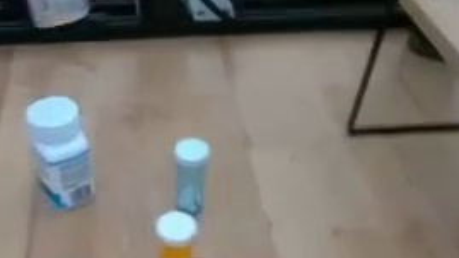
With y pointing up, when moving the mouse from the small orange bottle at (x=178, y=228) to the cap at (x=53, y=118), is the vertical offset positive or negative?
Answer: positive
Someone behind the camera has a finger on the cap at (x=53, y=118). Should I tell them to slide it left or right to reach the small orange bottle at (x=178, y=228)?
Answer: right
Which vertical rule-of-thirds line is the cap at (x=53, y=118) nearer to: right or left?
Answer: left
